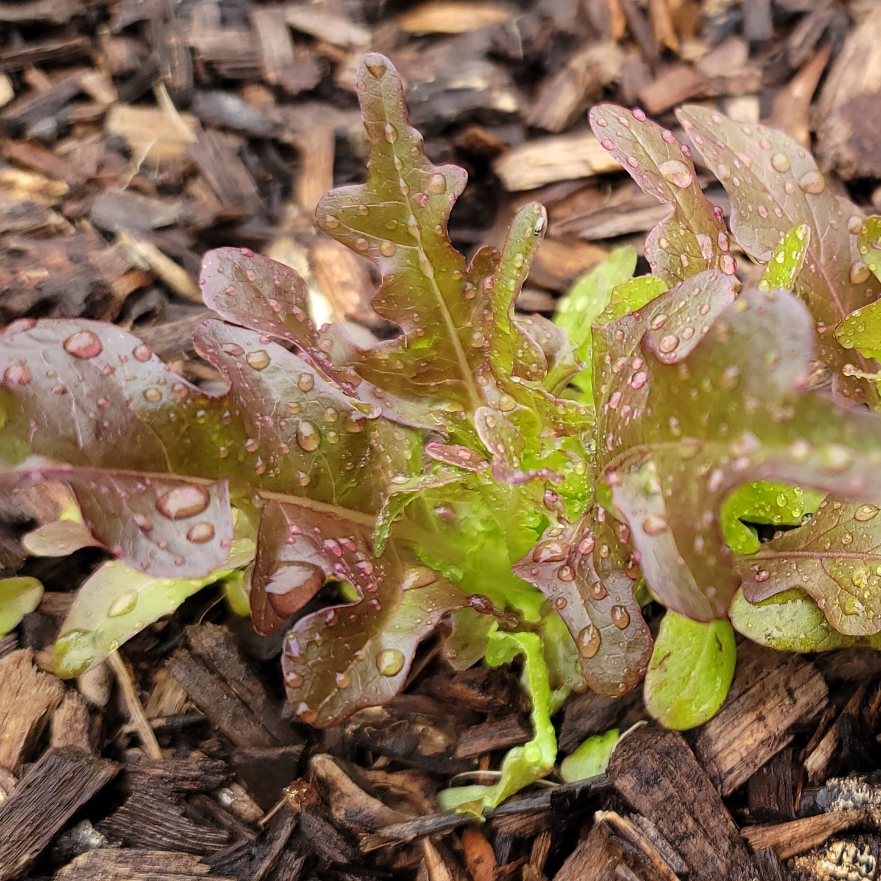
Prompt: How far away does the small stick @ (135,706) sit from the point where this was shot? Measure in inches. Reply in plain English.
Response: The small stick @ (135,706) is at a depth of 9.9 inches.

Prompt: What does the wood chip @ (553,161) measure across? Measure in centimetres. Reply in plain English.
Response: The wood chip @ (553,161) has a width of 1.2 centimetres.

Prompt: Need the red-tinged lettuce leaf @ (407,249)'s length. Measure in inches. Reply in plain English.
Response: Tip to tip, the red-tinged lettuce leaf @ (407,249) measures about 2.6 inches.

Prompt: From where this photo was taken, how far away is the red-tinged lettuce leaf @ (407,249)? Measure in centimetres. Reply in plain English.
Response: The red-tinged lettuce leaf @ (407,249) sits 22.6 centimetres from the camera.

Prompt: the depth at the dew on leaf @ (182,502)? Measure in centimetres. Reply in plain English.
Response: From where the picture was taken, the dew on leaf @ (182,502) is about 19.6 centimetres away.

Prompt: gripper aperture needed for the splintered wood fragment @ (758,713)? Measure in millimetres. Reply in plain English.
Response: Measured across, the splintered wood fragment @ (758,713) comes to 15 millimetres.

